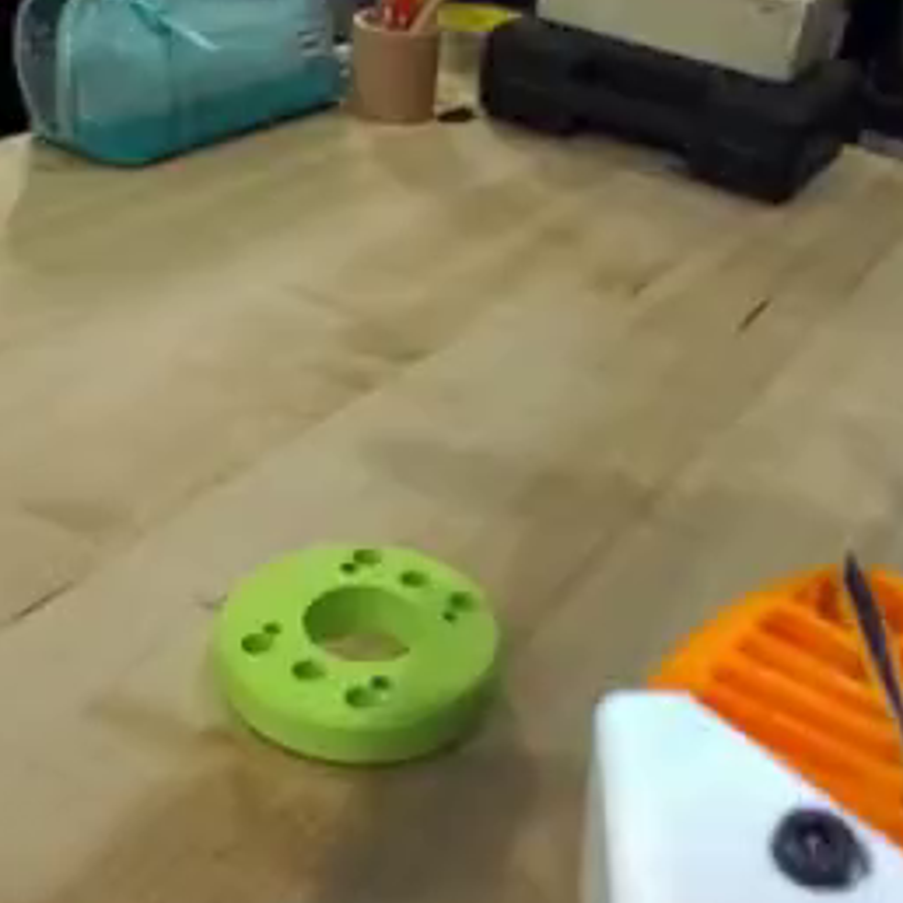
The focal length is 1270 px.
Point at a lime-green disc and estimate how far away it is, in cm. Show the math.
Location: (358, 638)
Endpoints: (215, 654), (495, 654)
Size in pixels = 495 - 215 = 280 px
Actual size ≈ 8.6 cm
Distance = focal length * actual size / size in pixels = 1270 * 8.6 / 280 = 39.0 cm
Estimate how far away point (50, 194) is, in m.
0.686
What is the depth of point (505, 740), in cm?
40.2
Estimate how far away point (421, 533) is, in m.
0.486
